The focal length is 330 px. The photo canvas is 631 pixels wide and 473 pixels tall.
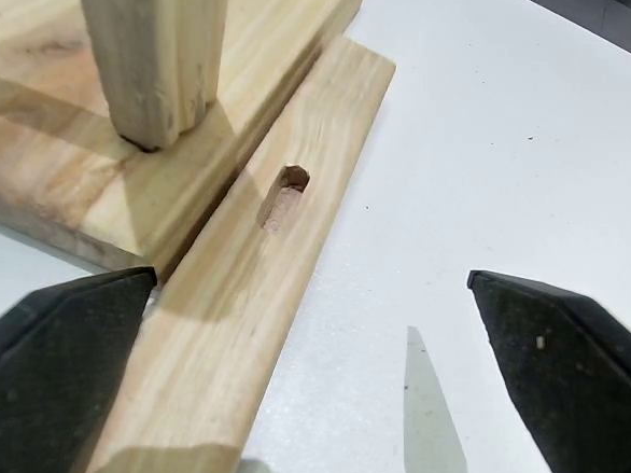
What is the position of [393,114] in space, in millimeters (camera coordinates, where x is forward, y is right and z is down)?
(198, 46, -71)

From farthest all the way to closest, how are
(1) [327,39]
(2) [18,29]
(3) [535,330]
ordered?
(1) [327,39]
(2) [18,29]
(3) [535,330]

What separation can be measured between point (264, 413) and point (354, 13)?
258 millimetres

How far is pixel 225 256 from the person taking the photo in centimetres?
10.5

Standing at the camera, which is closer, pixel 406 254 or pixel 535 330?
pixel 535 330

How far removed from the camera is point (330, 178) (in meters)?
0.13

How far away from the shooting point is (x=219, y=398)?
82mm

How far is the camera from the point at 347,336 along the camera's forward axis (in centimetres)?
11.8

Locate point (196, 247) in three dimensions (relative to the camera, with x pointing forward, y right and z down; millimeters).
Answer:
(105, -38, 4)

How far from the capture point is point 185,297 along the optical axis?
95 millimetres

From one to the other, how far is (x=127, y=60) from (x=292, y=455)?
11.9 centimetres

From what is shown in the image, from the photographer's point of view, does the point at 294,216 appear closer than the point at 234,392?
No

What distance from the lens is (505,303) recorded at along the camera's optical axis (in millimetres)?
82

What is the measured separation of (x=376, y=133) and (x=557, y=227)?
0.11 meters

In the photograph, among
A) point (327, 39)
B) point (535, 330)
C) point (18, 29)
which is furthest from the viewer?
point (327, 39)

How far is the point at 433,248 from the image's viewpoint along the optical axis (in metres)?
0.15

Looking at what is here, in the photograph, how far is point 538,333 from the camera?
0.07 metres

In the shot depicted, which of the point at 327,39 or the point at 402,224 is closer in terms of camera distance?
the point at 402,224

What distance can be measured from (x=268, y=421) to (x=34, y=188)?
0.10 meters

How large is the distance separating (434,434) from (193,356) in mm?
83

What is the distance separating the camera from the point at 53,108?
11.2 centimetres

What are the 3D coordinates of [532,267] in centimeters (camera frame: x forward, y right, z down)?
(15.5, 10.2, 1.5)

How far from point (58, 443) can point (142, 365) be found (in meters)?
0.03
